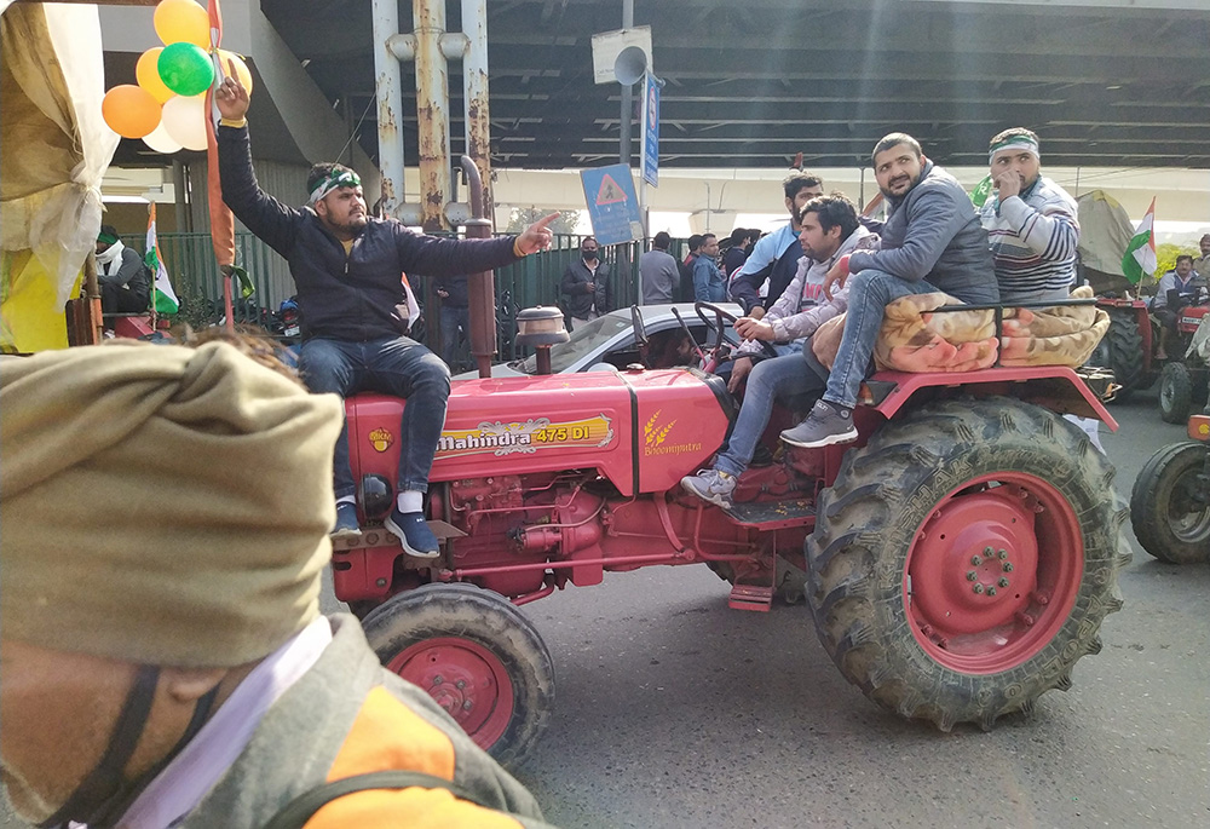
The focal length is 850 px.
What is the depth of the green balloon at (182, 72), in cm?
378.3
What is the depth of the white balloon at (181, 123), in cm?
414.1
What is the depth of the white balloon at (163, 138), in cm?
460.9
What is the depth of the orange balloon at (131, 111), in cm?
440.2
